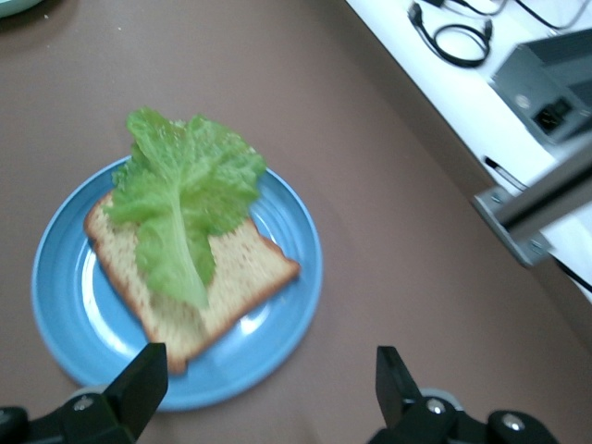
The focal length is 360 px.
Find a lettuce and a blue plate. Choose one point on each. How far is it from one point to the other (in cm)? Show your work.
Lettuce: pixel (186, 185), depth ≈ 25.0 cm
Blue plate: pixel (91, 333), depth ≈ 23.4 cm
Offset in the image plane ≈ 11.5 cm
Depth offset = 25.0 − 23.4 = 1.6 cm
Distance = √(offset in the image plane² + depth offset²) = √(11.5² + 1.6²) = 11.6 cm
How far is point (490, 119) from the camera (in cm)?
42.1
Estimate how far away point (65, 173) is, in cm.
29.2
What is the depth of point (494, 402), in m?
0.27
